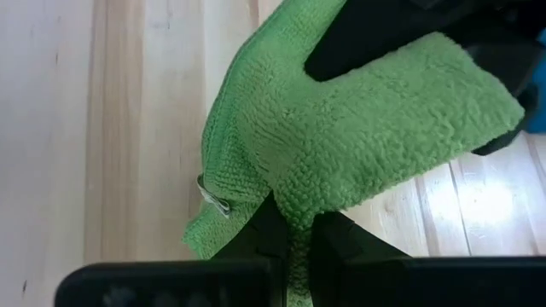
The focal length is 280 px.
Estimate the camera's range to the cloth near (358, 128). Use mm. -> About 79 millimetres
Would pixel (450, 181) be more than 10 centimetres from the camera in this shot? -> Yes
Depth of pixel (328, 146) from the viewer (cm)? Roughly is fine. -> About 8 centimetres
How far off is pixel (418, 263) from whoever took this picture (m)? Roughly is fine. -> About 0.04 metres
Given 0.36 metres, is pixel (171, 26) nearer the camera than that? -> Yes
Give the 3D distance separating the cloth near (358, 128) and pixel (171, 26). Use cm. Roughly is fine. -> About 19 centimetres
